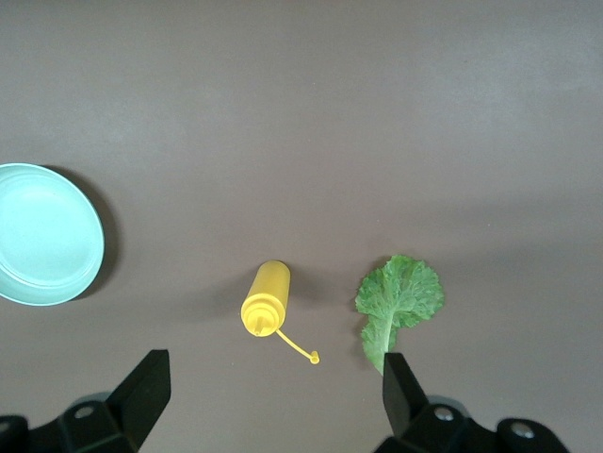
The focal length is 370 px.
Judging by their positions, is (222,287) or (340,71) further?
(222,287)

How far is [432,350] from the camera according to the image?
1.792 ft

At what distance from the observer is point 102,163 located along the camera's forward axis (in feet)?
1.619

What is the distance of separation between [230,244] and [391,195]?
0.234 m

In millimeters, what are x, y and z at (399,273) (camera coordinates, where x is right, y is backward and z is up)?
(132, -507, -63)

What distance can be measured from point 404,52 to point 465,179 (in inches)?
7.31

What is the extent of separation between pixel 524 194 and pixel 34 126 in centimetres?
67.1

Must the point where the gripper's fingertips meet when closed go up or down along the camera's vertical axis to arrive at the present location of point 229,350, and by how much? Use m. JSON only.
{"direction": "down", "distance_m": 0.125}

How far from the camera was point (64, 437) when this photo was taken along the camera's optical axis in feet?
0.315

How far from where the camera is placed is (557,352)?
0.544 meters

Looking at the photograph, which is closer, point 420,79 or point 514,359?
point 420,79

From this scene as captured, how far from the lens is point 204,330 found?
0.542m

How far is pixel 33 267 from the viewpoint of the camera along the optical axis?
0.518 meters

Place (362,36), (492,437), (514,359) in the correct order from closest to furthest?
(492,437)
(362,36)
(514,359)

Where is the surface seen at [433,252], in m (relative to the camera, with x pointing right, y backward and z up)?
(0.184, -0.515, -0.034)

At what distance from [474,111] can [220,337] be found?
1.558ft

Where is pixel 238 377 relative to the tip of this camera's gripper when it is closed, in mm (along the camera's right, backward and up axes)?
(-89, -394, -170)

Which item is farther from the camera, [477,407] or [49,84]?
[477,407]

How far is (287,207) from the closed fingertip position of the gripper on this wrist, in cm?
35.1

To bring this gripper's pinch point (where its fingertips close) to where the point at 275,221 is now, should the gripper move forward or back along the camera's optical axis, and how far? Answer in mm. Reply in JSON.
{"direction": "forward", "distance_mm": 343}

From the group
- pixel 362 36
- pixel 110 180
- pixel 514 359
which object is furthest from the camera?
pixel 514 359

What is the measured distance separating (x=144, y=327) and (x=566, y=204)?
629mm

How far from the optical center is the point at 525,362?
21.59 inches

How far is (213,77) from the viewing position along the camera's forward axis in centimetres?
47.0

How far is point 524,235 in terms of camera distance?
508mm

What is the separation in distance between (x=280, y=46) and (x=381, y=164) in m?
0.200

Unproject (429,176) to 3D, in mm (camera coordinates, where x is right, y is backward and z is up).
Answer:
(170, -493, 70)
